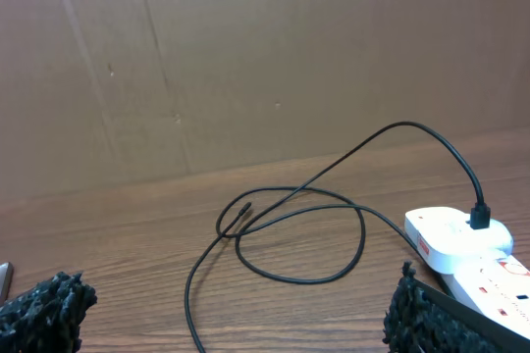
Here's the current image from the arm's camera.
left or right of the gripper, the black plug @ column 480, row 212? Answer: right
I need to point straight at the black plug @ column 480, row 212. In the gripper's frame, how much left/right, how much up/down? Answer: 0.212 meters to the right; 0.076 meters down
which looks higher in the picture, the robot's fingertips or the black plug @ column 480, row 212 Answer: the black plug @ column 480, row 212
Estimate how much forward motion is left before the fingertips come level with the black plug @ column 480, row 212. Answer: 0.172 meters
